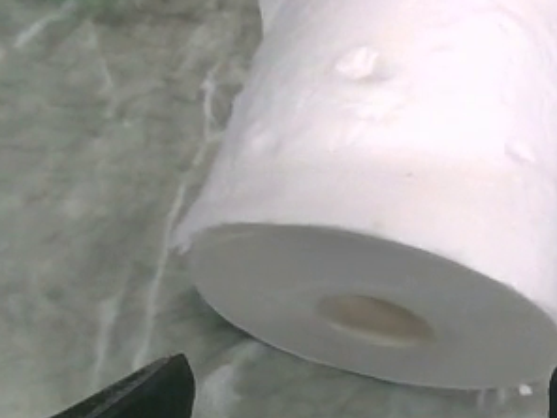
camera-to-point at (433, 176) distance	17 cm
camera-to-point at (204, 61) distance	30 cm
camera-to-point at (529, 51) distance	20 cm
